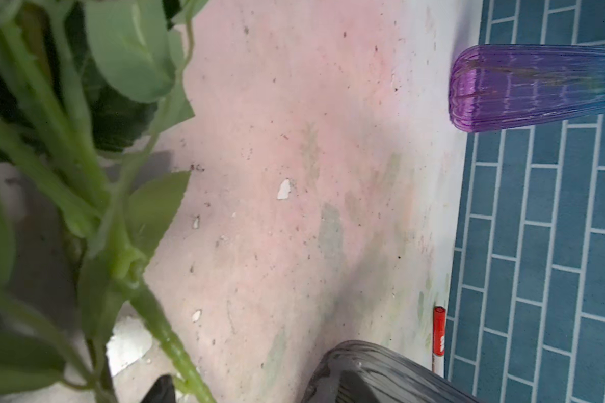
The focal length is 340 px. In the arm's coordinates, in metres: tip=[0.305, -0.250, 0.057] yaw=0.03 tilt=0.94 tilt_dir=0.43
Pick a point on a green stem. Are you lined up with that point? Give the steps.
Green stem: pixel (179, 356)
Where the gripper would land, going straight down: (157, 335)
Error right in the image ≈ 0.012 m
Error up in the image ≈ -0.014 m
Image right, in the arm's axes = (cos(yaw), sin(yaw)) = (cos(0.03), sin(0.03)) = (1.000, 0.030)
Image up, in the arm's axes = (-sin(yaw), cos(yaw)) = (-0.030, 1.000)
Move = error right × image right + error up × image up = 0.012 × (1.000, 0.030) + (-0.014) × (-0.030, 1.000) = (0.012, -0.014) m
Target = tip + move = (0.305, -0.250) + (0.012, -0.014) = (0.317, -0.264) m
Length of the move = √(0.012² + (-0.014)²) = 0.018 m
Lined up (within 0.02 m)? 0.018 < 0.02, so yes
